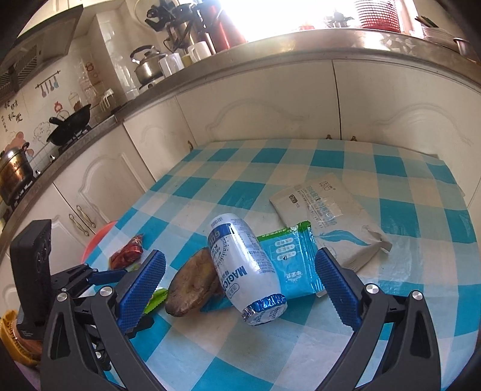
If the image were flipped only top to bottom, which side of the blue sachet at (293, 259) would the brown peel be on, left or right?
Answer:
left
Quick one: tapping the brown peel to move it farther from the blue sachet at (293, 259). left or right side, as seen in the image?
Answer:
right
